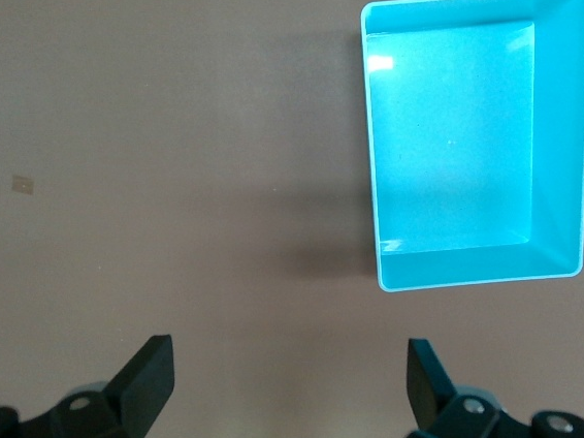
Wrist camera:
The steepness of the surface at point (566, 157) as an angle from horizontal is 89 deg.
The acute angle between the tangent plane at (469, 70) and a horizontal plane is 0 deg.
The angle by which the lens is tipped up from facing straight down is 14 deg.
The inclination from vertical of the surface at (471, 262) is 4 deg.
